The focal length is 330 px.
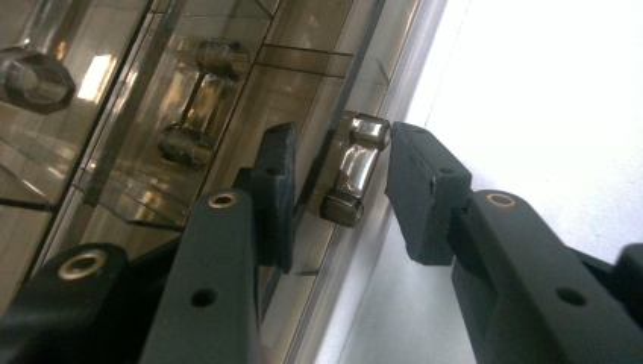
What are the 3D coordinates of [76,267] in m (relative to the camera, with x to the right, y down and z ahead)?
(-0.042, 0.015, 0.056)

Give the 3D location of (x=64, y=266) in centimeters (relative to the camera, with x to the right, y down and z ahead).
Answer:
(-4.4, 1.4, 5.6)

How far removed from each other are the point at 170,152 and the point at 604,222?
0.372 ft

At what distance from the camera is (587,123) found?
0.301 ft

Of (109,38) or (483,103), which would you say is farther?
(483,103)

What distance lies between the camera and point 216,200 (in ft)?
0.242

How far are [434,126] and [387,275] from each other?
5.1 cm

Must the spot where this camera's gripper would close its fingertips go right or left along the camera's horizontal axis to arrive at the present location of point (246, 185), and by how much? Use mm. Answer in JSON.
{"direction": "left", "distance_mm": 23}

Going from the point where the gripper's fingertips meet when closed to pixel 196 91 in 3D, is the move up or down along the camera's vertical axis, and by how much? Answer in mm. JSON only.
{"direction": "up", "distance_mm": 19}

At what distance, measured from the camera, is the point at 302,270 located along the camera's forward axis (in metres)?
0.100

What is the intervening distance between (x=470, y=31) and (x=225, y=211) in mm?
101

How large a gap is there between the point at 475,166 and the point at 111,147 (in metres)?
0.099

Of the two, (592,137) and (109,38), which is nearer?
(109,38)

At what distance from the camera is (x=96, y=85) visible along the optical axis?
0.219 ft

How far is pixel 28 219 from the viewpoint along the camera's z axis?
0.066 m

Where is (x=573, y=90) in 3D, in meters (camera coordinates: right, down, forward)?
(0.073, -0.027, 0.095)

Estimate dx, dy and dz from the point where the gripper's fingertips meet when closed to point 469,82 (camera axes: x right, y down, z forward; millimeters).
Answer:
(44, -28, 0)

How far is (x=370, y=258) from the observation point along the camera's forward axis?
0.108m

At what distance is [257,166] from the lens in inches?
3.14

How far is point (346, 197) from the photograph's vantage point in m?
0.096

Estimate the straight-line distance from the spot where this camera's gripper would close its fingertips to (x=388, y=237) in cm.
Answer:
2.9

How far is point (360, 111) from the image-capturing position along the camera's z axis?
0.339 ft

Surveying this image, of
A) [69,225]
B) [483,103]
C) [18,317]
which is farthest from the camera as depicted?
[483,103]

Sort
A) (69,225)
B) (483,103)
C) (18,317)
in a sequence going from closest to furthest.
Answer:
1. (18,317)
2. (69,225)
3. (483,103)

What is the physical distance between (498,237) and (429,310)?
46 millimetres

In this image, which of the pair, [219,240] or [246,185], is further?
[246,185]

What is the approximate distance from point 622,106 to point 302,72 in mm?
94
